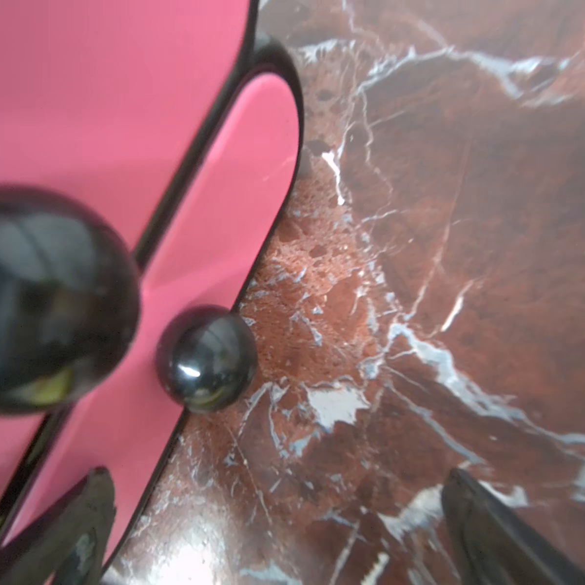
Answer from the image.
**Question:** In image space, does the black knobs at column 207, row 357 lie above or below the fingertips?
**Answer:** above

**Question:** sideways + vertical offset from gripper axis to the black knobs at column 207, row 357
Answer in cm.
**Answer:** 2 cm to the left, 3 cm up

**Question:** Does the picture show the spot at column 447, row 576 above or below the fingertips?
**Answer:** below

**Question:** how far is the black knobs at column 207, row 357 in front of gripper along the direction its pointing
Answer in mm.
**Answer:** 13 mm

